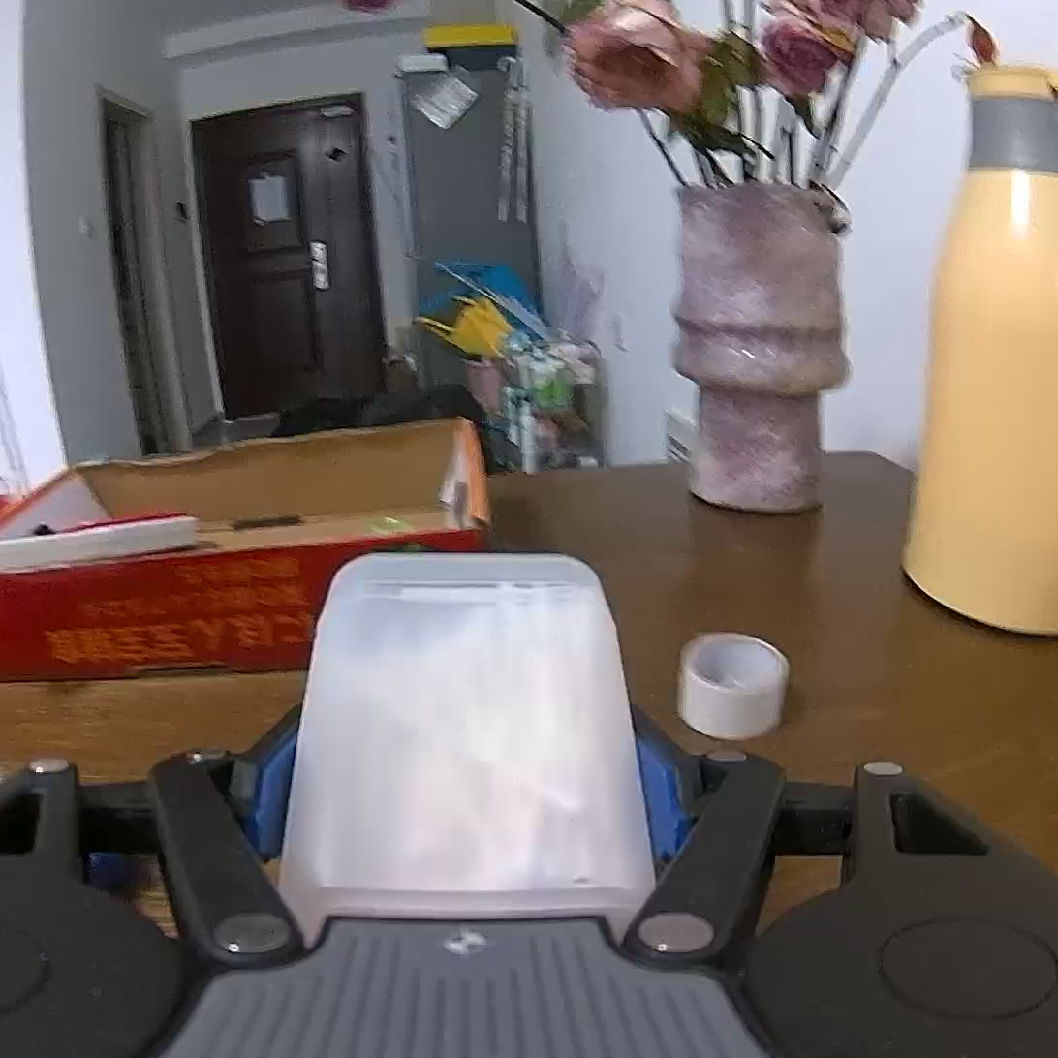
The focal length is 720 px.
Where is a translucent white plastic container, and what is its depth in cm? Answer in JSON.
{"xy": [467, 759], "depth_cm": 11.0}
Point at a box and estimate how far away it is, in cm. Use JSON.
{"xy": [284, 510], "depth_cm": 55.3}
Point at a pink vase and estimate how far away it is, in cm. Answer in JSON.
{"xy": [758, 313], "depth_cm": 43.8}
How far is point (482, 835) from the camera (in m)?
0.101
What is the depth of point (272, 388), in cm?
464.5
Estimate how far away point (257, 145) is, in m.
4.000
